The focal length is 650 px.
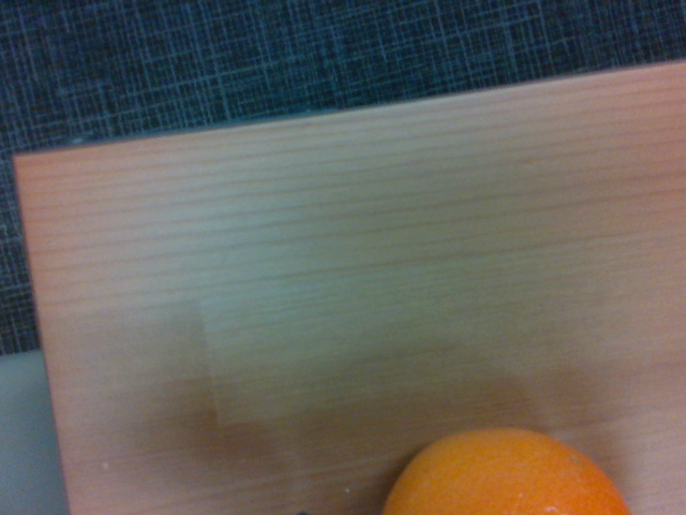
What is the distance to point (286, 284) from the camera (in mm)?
145

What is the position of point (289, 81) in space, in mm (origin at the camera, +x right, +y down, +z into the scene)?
(-43, -132, 507)

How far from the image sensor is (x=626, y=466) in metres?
0.150

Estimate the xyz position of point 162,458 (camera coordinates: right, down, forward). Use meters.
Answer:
(-0.040, 0.046, 0.145)

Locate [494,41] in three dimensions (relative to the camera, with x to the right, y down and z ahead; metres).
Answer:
(0.117, -0.163, 0.509)

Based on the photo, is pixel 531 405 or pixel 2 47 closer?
pixel 531 405

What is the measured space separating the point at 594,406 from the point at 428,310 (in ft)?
0.145

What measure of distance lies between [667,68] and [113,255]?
13.1cm

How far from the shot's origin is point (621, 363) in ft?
0.491

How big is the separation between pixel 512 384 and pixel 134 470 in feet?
0.285

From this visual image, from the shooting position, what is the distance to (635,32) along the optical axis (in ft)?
1.731

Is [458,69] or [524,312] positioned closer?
[524,312]

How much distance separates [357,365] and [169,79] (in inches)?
16.76

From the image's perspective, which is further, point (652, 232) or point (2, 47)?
point (2, 47)

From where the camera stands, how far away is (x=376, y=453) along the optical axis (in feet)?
0.485

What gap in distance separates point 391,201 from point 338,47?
0.388 m

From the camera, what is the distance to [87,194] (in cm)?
14.3

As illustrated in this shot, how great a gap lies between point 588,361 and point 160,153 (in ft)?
0.351

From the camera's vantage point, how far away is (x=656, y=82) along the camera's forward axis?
0.148m

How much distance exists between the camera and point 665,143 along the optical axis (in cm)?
14.7

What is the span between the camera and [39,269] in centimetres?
14.2
